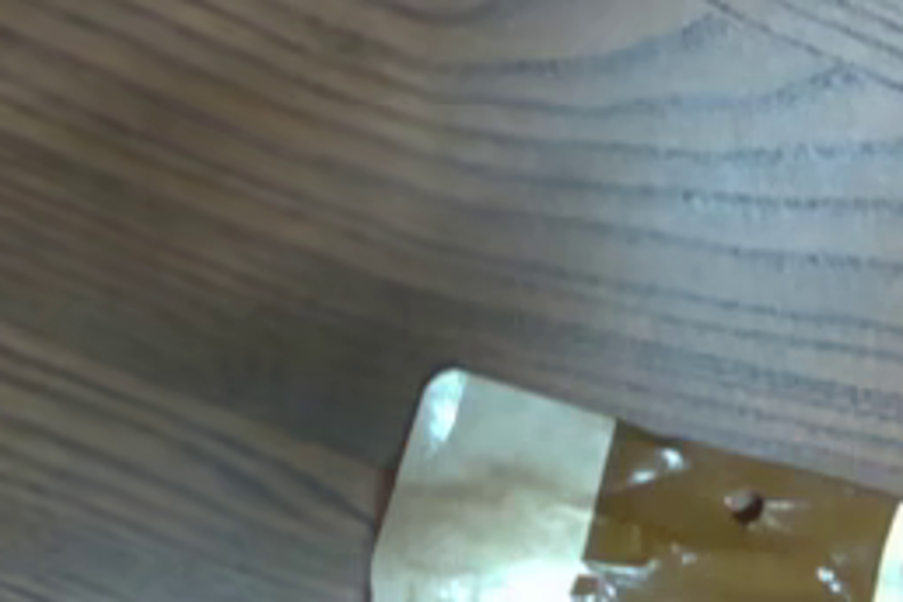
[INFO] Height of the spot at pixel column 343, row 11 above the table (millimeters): 0
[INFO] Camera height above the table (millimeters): 251
